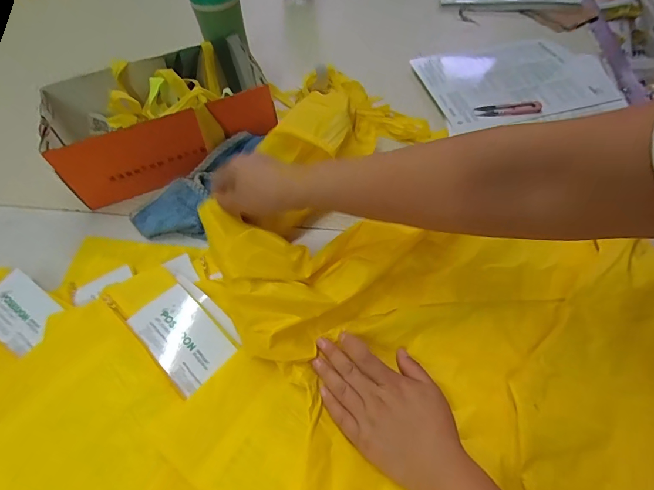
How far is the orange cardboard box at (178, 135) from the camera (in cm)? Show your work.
Edge pixels: (42, 156), (267, 84)
Actual size: about 34.6 cm
Size in the image = sqrt((267 - 42)^2 + (156 - 84)^2) = 236 px
Focal length: about 380 px
Distance from the camera = focal length * actual size / size in the image = 380 * 34.6 / 236 = 55.7 cm
